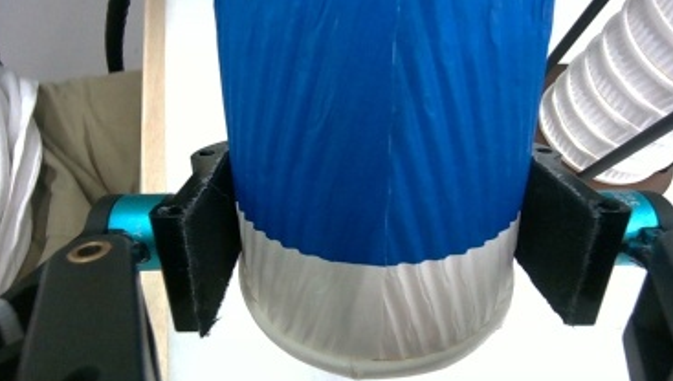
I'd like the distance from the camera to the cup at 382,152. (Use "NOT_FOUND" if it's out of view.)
6.5 centimeters

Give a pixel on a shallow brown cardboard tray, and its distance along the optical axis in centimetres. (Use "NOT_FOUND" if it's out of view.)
NOT_FOUND

